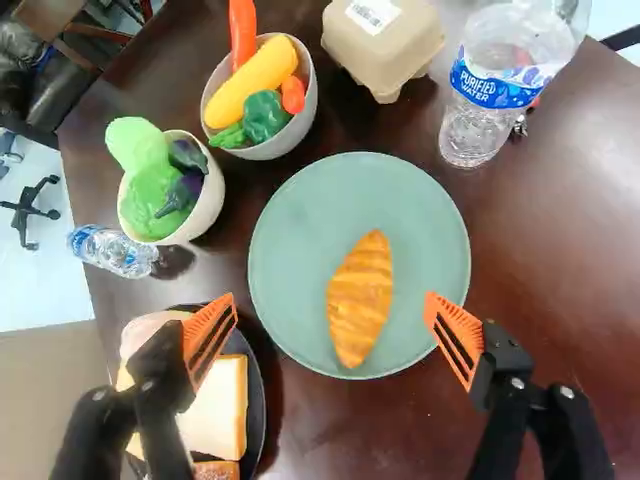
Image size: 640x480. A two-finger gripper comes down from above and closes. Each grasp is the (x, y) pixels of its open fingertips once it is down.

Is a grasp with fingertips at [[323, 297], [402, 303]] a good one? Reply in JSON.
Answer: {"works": true}

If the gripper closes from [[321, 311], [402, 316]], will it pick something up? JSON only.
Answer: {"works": true}

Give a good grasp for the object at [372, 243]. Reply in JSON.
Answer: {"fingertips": [[323, 294], [402, 300]]}

